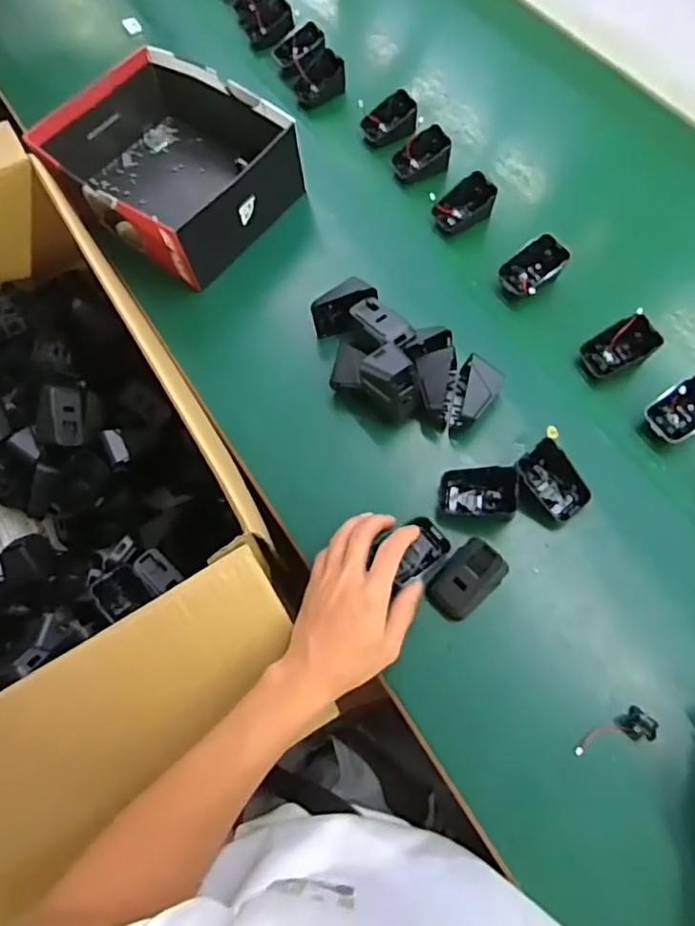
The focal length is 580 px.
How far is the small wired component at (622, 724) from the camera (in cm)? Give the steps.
Edges: (574, 746), (658, 729)
Actual size: about 6.5 cm
Size in the image = sqrt((658 - 574)^2 + (746 - 729)^2) = 86 px
Distance from the camera = focal length * actual size / size in the image = 580 * 6.5 / 86 = 43.8 cm
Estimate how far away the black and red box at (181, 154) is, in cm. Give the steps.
Edges: (100, 76), (257, 239)
Actual size: about 25.8 cm
Size in the image = sqrt((257 - 100)^2 + (239 - 76)^2) = 226 px
Distance from the camera = focal length * actual size / size in the image = 580 * 25.8 / 226 = 66.2 cm
